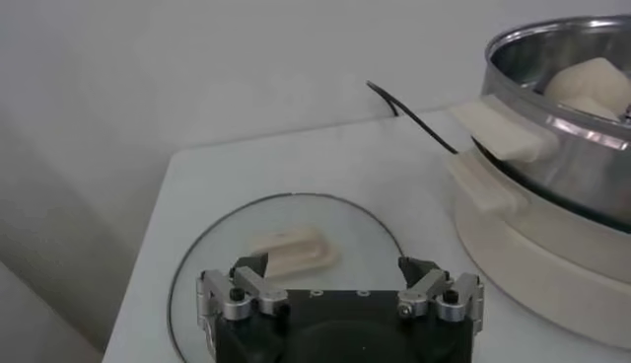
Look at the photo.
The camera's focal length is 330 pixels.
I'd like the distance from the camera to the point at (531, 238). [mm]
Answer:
That's 284 mm.
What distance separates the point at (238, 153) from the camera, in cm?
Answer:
Its depth is about 59.3 cm.
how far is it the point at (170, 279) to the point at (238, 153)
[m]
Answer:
The distance is about 0.270 m.
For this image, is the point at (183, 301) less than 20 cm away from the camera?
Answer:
No
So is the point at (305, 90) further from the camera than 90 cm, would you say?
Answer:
No
